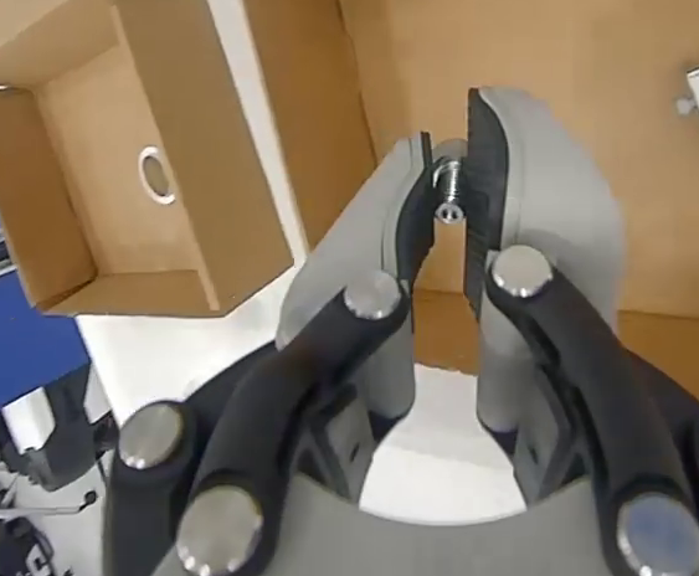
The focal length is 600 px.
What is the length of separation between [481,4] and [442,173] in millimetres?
193

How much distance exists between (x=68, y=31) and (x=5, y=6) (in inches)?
3.62

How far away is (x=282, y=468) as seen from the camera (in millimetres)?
72

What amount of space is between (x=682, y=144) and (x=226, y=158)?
0.287 meters

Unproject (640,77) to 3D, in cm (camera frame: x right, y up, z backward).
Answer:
(12.9, 8.9, -23.3)

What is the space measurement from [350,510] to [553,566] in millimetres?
20

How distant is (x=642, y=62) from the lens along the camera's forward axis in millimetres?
229

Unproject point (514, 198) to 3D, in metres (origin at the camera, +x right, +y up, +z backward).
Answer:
(0.029, 0.015, -0.097)

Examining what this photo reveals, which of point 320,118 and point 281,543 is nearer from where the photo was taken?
point 281,543

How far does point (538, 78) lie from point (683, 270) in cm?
11.1

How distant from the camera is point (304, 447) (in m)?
0.077

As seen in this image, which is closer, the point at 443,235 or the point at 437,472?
the point at 443,235

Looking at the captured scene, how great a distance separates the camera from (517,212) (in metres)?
0.097

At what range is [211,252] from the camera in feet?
1.329

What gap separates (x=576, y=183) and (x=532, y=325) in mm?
29

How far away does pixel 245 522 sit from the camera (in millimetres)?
64

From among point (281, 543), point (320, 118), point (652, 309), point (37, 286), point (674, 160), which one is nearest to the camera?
point (281, 543)

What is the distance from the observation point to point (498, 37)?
0.872ft

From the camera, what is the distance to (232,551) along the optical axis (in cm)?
6.3

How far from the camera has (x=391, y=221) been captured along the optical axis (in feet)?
0.324

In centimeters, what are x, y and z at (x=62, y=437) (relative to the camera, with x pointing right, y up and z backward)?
(-78.0, -40.7, -189.1)

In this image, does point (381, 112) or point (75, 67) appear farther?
point (75, 67)

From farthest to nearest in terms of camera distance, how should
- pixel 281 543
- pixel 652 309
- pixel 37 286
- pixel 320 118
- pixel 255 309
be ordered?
pixel 37 286
pixel 255 309
pixel 320 118
pixel 652 309
pixel 281 543
